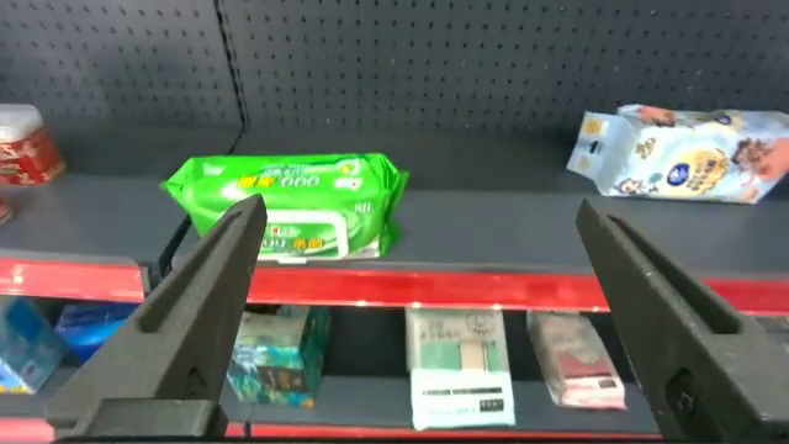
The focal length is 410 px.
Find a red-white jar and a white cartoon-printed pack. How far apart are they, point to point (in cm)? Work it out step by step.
Red-white jar: pixel (19, 146), depth ~ 47.8 cm
White cartoon-printed pack: pixel (684, 156), depth ~ 47.2 cm
Difference across the image ~ 77.6 cm
Depth difference = 47.8 - 47.2 = 0.6 cm
Total distance = sqrt(difference across the image**2 + depth difference**2) = sqrt(77.6**2 + 0.6**2) = 77.6 cm
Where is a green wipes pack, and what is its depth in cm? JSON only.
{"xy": [286, 202], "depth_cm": 36.4}
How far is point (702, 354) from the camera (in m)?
0.076
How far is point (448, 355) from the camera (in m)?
0.709
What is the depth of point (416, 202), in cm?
51.2
